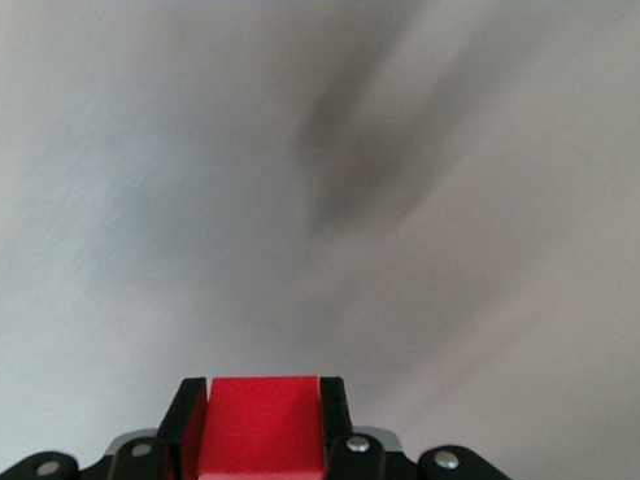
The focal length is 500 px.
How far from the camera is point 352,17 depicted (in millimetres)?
173

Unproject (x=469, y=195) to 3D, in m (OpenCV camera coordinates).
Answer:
(0.064, -0.020, 0.220)

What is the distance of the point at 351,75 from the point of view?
0.610 feet

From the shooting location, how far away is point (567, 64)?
18.6cm

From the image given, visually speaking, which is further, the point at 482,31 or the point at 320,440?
the point at 482,31

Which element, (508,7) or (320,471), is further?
(508,7)

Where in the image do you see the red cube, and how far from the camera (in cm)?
[262,439], 14.4 cm

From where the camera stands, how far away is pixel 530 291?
0.255 meters

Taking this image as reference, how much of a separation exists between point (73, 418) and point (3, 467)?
0.088 m

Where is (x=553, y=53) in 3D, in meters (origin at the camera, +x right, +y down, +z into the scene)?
(0.085, -0.068, 0.184)

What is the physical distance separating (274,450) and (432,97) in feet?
0.447

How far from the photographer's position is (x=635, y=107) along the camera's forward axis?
19.8 cm

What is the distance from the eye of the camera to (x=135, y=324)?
0.261 m

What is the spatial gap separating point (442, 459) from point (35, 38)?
186mm

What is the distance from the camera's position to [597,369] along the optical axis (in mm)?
293

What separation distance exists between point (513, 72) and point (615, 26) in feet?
0.120

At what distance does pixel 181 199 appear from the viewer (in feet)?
0.708

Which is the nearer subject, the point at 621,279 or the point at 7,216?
the point at 7,216
